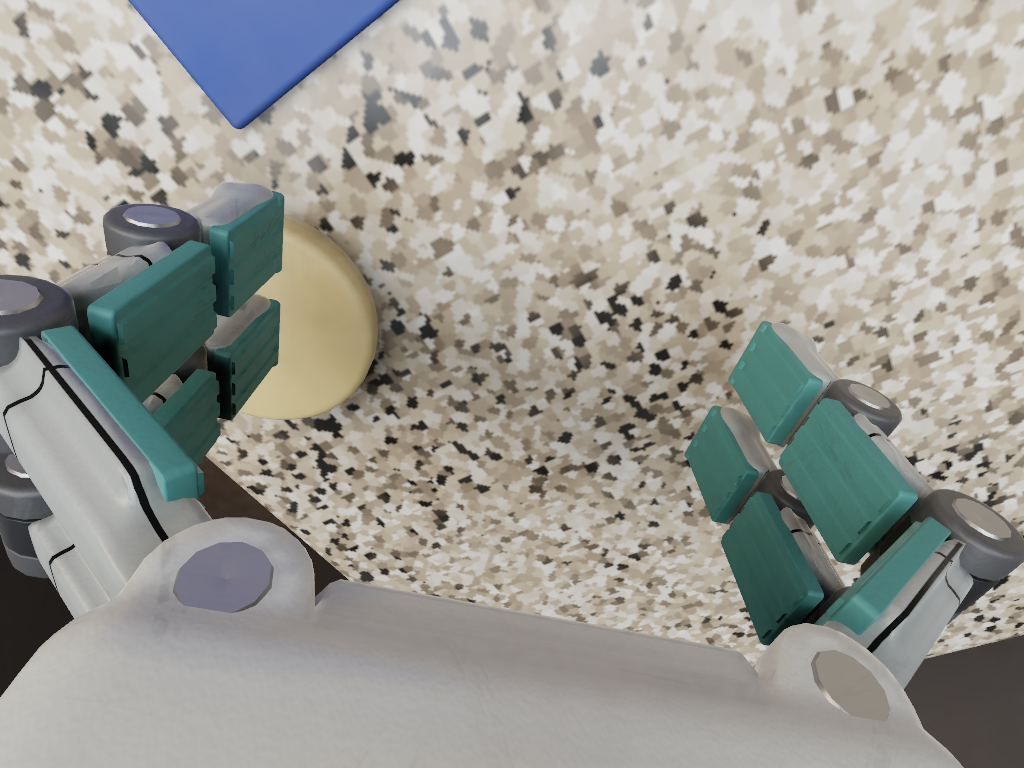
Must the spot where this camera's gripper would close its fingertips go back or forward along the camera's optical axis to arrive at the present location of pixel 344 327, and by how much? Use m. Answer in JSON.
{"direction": "forward", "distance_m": 0.023}

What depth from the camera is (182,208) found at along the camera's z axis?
0.164 m

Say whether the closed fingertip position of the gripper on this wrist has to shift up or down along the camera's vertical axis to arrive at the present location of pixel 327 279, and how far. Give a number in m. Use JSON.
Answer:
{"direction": "up", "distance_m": 0.019}

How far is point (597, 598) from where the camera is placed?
10.47 inches

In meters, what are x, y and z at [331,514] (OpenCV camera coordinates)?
(-0.077, 0.055, 0.236)

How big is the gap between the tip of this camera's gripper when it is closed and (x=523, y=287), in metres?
0.034

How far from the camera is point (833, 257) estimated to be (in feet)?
0.556

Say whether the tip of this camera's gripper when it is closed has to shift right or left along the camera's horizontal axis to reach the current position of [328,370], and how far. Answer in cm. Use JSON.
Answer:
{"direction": "left", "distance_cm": 5.9}

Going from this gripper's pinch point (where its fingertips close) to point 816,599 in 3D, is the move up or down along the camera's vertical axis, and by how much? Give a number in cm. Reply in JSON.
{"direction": "down", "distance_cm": 5.4}

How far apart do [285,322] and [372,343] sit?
0.027 meters

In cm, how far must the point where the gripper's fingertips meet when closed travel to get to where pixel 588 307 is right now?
4.2

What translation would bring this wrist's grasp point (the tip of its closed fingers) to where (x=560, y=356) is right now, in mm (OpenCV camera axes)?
(17, 2, 42)

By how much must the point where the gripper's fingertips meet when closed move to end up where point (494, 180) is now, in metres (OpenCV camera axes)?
(-0.005, -0.046, 0.010)

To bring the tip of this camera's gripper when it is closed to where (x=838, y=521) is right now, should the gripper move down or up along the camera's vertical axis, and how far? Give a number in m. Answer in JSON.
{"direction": "down", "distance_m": 0.037}

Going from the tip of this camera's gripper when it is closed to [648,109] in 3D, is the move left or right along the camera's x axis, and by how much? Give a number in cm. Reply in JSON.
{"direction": "right", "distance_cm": 3.6}

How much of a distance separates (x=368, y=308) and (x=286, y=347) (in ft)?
0.097

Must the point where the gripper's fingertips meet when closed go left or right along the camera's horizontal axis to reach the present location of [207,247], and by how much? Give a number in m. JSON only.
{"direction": "left", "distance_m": 0.054}

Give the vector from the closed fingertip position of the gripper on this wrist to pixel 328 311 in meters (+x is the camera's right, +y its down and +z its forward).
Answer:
(-0.055, -0.010, 0.020)

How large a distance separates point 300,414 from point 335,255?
0.059 meters

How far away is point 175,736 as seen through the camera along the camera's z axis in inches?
1.47
